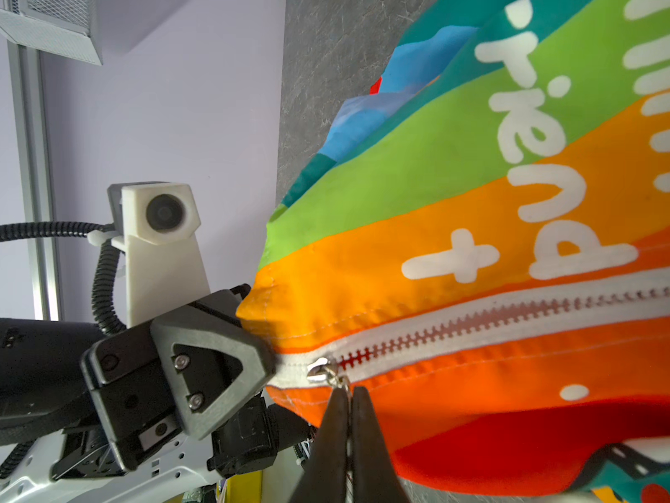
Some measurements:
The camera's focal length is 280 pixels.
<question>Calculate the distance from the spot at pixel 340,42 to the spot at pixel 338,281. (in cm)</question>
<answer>37.5 cm</answer>
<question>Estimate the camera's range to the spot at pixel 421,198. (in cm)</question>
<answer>10.2 cm</answer>
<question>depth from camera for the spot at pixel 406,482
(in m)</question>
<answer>0.285 m</answer>
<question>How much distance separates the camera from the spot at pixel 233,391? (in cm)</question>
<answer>12.8 cm</answer>
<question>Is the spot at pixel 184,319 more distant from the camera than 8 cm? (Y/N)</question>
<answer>Y</answer>
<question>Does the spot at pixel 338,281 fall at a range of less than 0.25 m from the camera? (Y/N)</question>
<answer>Y</answer>
